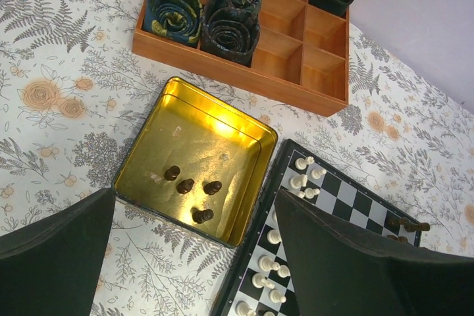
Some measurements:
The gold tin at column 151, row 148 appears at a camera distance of 38.5cm.
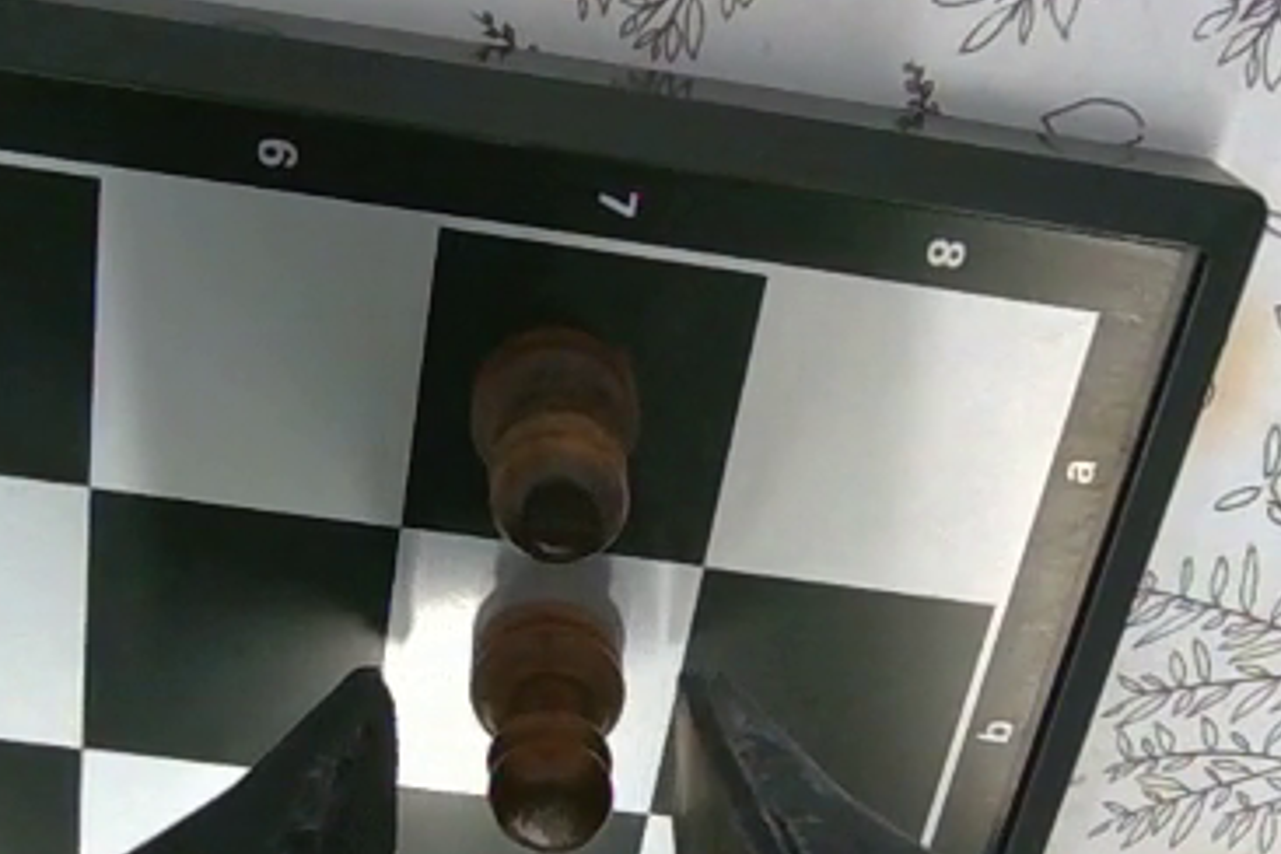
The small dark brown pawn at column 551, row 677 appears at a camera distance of 15.0cm.
